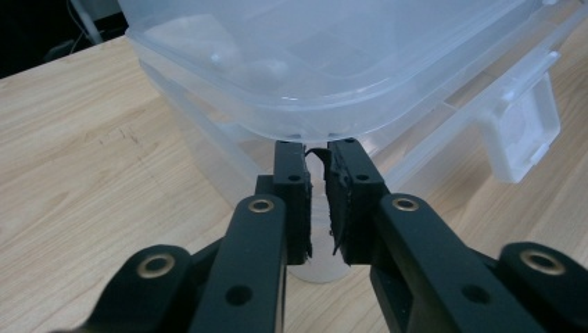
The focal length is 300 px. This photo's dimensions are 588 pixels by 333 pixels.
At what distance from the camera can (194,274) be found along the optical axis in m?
0.064

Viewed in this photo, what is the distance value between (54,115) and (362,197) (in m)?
0.367

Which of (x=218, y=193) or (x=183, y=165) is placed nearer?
(x=218, y=193)

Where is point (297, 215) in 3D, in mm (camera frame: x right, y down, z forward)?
(1, 14, 87)

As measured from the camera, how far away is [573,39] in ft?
1.275

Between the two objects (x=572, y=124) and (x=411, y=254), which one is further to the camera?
(x=572, y=124)

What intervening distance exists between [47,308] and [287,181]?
0.208 metres

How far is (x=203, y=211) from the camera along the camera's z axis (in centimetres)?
23.6

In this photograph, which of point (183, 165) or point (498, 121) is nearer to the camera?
point (498, 121)

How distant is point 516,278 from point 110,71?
17.26 inches

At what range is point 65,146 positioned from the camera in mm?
288

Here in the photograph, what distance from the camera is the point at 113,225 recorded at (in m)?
0.230

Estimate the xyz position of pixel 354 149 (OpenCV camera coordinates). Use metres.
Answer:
(0.021, -0.006, 0.104)

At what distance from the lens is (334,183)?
0.099 metres

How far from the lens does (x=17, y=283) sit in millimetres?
204

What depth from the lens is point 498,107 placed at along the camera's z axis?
16.3 centimetres

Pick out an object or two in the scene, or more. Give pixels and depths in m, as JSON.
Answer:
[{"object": "white latch", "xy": [522, 135], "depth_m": 0.194}]

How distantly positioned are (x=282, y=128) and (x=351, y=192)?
4.0 cm
